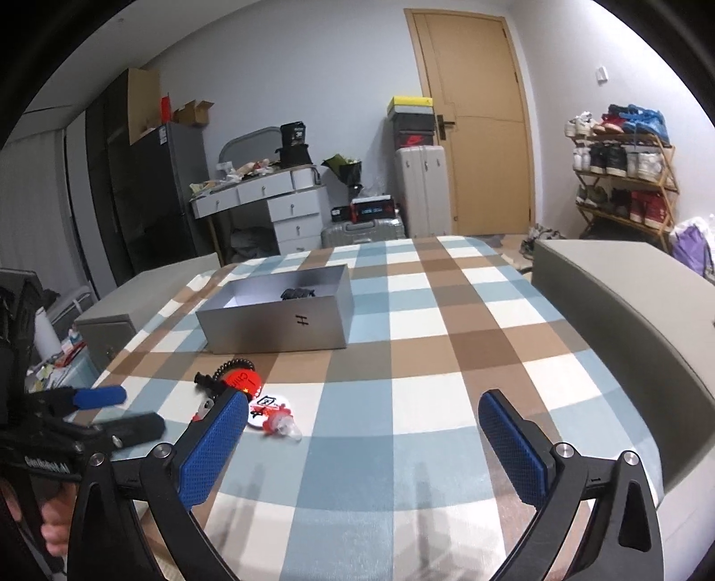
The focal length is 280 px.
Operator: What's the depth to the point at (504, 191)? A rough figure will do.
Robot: 6 ft
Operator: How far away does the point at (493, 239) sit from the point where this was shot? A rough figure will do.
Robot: 7 ft
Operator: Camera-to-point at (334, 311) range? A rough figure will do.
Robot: 1 ft
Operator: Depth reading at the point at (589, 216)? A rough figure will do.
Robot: 4 ft
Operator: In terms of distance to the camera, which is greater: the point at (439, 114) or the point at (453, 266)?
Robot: the point at (439, 114)
